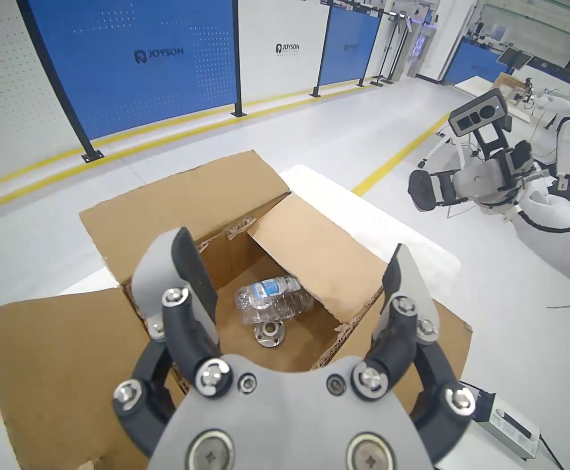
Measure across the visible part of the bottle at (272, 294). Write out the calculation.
Actual span ≈ 7.5 cm
Edges: (268, 279), (279, 319)
Span in the image = sqrt((279 - 268)^2 + (319 - 279)^2) = 41 px
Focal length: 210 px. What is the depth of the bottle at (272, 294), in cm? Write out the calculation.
Depth = focal length * actual span / span in the image = 210 * 7.5 / 41 = 38.4 cm
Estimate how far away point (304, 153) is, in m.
2.043
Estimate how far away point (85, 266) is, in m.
1.065
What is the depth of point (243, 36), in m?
1.881
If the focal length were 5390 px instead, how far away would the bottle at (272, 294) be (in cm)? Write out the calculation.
Depth = focal length * actual span / span in the image = 5390 * 7.5 / 41 = 986.0 cm
